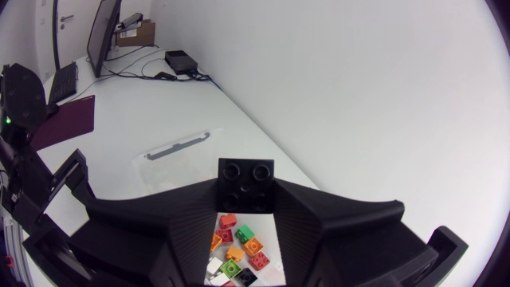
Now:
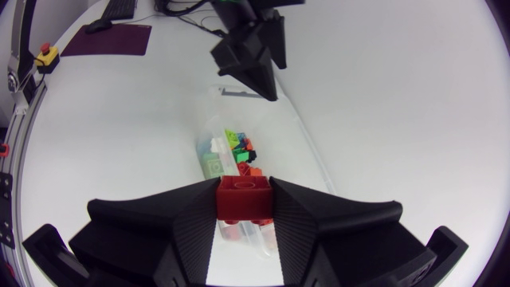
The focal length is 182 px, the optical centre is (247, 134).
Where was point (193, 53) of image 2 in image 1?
[139, 109]
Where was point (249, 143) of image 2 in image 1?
hidden
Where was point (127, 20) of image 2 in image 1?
[71, 97]
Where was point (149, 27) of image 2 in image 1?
[92, 97]
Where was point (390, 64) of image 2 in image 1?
[341, 37]
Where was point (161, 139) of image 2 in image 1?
hidden
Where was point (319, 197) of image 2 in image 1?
on the gripper
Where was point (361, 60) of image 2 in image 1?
[308, 47]
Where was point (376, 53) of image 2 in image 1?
[321, 33]
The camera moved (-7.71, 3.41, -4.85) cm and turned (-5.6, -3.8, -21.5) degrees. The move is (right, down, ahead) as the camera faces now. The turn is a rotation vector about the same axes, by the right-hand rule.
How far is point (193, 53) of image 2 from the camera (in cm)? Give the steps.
Same point in image 1: (139, 109)
Lens distortion: too large to triangulate
Depth ≈ 62.2 cm
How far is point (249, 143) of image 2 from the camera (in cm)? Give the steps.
Same point in image 1: hidden, so can't triangulate
Depth ≈ 44.9 cm
